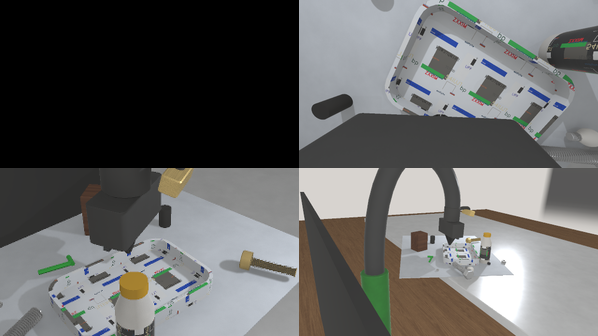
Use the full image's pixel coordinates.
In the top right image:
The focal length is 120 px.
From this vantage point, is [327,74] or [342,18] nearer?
[342,18]

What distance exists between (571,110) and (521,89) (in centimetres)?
8.6

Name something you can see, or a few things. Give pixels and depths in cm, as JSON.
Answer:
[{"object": "cylinder", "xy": [332, 106], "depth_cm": 15.8}, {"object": "bulb", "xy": [584, 136], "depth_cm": 16.5}, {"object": "bolt", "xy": [573, 154], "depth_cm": 16.9}, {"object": "tray", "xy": [473, 72], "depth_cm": 16.6}]

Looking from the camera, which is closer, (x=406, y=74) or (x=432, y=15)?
(x=432, y=15)

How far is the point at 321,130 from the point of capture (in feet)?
0.678

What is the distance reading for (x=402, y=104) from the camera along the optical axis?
6.48 inches

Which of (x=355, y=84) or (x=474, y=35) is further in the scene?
(x=355, y=84)

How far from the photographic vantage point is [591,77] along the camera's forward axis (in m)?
0.163

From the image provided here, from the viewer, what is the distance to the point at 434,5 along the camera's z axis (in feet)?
0.423

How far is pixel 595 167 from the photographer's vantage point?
20.0 centimetres

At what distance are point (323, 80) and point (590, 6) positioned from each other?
380mm

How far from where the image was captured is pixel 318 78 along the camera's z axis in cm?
18.3

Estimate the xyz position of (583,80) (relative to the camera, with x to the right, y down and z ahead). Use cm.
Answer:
(18.8, -0.6, 16.4)

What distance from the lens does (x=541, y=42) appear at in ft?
0.508

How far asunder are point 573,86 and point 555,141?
0.343ft

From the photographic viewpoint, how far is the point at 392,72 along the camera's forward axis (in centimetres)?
14.9

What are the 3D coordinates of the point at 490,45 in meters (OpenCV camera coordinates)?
(0.056, -0.051, 0.156)

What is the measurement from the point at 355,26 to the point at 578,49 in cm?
25.6
